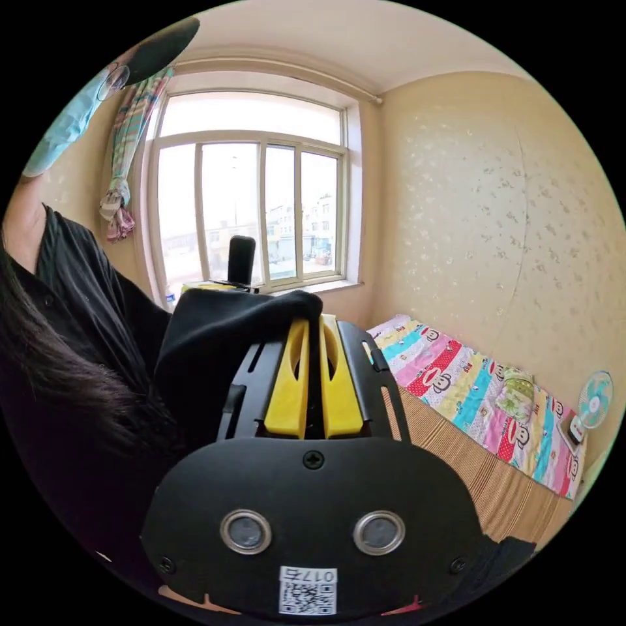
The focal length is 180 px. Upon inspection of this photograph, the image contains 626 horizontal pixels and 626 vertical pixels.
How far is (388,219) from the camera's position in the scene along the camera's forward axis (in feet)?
5.290

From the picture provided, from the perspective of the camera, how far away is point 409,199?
1356 mm

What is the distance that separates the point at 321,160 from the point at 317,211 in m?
0.551

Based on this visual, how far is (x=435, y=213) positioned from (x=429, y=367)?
4.117 feet

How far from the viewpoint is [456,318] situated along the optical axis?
1287mm

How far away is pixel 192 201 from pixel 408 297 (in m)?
2.144

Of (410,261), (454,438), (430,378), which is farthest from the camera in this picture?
(410,261)

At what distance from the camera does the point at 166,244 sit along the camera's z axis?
1143mm

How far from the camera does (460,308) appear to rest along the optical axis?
1243 mm

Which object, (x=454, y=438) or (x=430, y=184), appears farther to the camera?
(x=430, y=184)

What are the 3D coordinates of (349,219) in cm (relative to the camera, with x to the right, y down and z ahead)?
(37.2, -101.8, 168.8)

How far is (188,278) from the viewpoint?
1.353 metres

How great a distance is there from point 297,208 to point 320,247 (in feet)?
1.559

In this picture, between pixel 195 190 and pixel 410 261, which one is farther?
pixel 410 261

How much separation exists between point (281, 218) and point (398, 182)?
1.193 meters

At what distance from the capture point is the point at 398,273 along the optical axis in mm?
1716

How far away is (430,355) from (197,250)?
6.732ft

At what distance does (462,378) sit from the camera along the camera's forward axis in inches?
37.69

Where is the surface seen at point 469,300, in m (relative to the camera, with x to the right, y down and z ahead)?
(1.257, -0.154, 1.151)

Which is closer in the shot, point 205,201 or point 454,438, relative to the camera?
point 454,438

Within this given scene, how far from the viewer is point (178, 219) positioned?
1.111 m

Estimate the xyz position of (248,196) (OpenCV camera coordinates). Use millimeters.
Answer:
(-553, -1038, 1290)

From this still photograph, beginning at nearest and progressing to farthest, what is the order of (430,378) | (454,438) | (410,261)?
1. (454,438)
2. (430,378)
3. (410,261)
